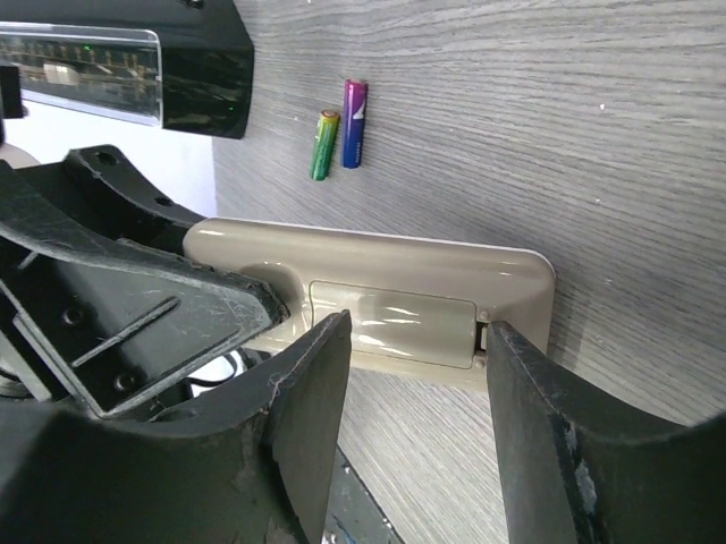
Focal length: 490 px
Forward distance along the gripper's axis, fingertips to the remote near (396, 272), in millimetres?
16 millimetres
